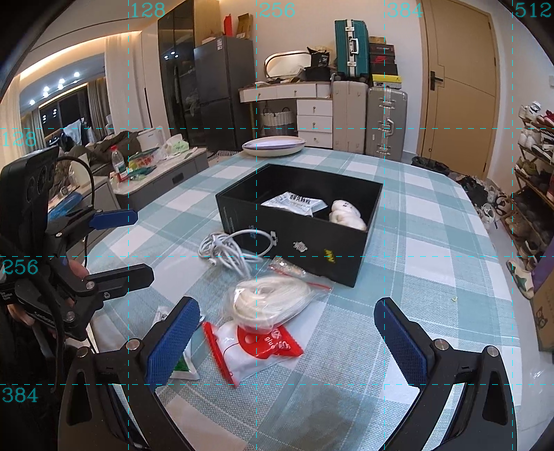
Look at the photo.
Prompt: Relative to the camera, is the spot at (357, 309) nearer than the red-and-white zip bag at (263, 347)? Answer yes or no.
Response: no

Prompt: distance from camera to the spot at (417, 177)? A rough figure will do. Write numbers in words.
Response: forty-six centimetres

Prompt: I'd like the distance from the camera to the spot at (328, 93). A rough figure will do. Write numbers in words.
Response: one hundred fifty-five centimetres

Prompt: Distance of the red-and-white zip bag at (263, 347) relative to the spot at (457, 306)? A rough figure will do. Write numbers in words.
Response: twenty-two centimetres

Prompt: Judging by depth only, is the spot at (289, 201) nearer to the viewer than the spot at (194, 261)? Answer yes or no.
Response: no

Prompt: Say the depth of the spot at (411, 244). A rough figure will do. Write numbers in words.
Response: twenty-seven centimetres

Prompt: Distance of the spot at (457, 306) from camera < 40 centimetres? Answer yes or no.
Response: yes

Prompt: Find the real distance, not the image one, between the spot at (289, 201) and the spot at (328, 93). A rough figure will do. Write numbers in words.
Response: one hundred eighty centimetres

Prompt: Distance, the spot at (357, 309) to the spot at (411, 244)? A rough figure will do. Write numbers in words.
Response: fourteen centimetres

